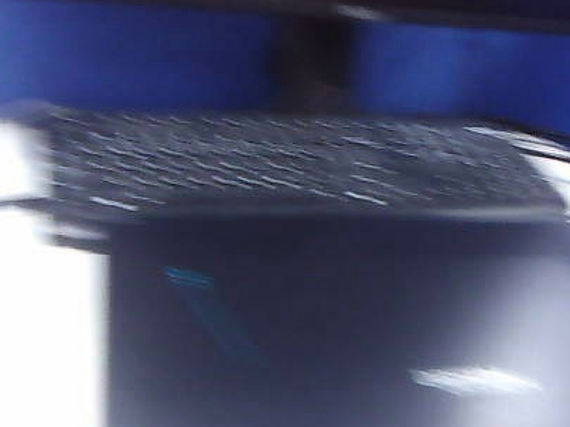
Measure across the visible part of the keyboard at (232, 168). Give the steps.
Physical size ≈ 41.4 cm
Endpoints: (46, 163), (541, 177)
Size in pixels = √((541 − 46)² + (177 − 163)²) = 495 px
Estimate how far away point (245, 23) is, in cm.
60.3
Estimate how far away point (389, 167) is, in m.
0.539
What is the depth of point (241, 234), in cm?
40.7
